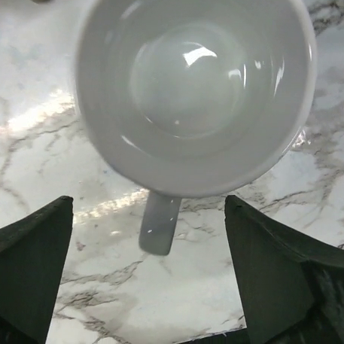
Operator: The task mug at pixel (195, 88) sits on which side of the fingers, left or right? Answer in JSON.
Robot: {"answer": "right"}
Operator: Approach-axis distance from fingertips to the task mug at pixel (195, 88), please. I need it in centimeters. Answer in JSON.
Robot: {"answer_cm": 7.8}
